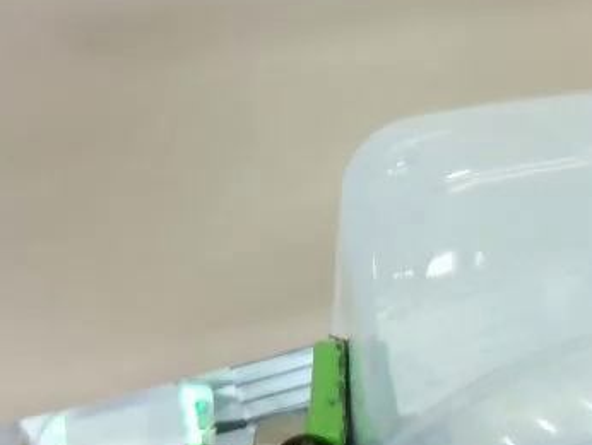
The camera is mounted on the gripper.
(1) Checking: how far is the spot at pixel [101, 341] from my camera right now?
A) 35.2 inches B) 16.6 inches
Solution: B)
(2) Compute the depth of the spot at pixel [17, 151] in camera coordinates.
A) 6.4 inches B) 13.3 inches C) 27.9 inches
Solution: B)
(3) Distance of the spot at pixel [471, 50] from the lens?
A) 1.8 inches B) 7.3 inches C) 3.6 inches D) 14.8 inches
Solution: D)
(4) Depth reading at the spot at pixel [12, 160]?
A) 13.4 inches B) 6.0 inches C) 8.9 inches D) 20.0 inches
Solution: A)
(5) Which one is more in the foreground, the spot at pixel [5, 360] or the spot at pixel [122, 48]?
A) the spot at pixel [122, 48] B) the spot at pixel [5, 360]
Solution: A)
